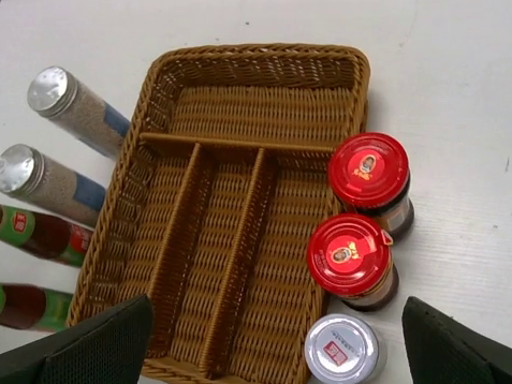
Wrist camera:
[request] Is the red jar at (348, 252) leftward or rightward of the gripper?
[reply] right
[request] Moving forward 20 cm along where it's aimed, does the hand stay short of the grey-lidded jar at (56, 94)?
[reply] yep
[request] How far past the fingertips, in the pointing direction, is the red jar at (348, 252)?
[reply] ~12.8 cm
[request] Compute the lateral displacement of the grey-lidded jar at (56, 94) from the center of the fingertips.
[reply] 25.6 cm to the left
